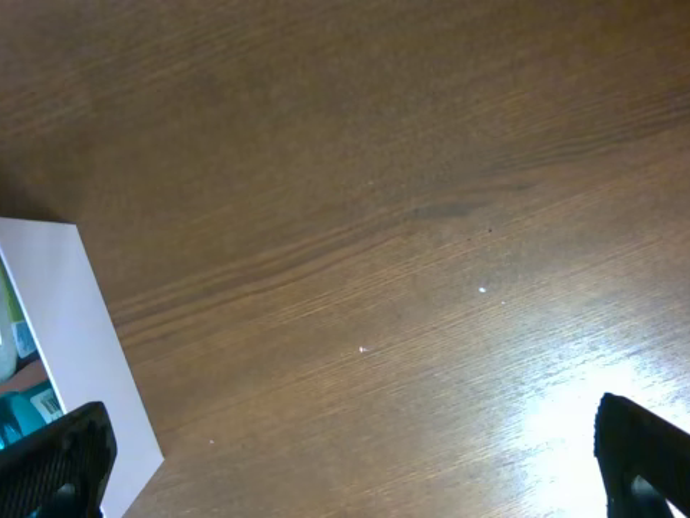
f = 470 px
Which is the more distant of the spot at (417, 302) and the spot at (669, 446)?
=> The spot at (417, 302).
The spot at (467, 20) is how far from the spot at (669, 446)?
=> Best guess: 0.353 m.
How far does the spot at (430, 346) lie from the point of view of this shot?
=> Approximately 0.358 m.
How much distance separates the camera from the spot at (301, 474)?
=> It's roughly 0.356 m from the lens.
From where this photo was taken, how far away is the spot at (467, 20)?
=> 0.353 m, roughly.
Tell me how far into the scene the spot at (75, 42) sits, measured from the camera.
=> 0.339 m from the camera.
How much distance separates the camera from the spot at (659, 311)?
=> It's 0.366 m away.
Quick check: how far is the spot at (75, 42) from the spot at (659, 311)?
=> approx 0.490 m
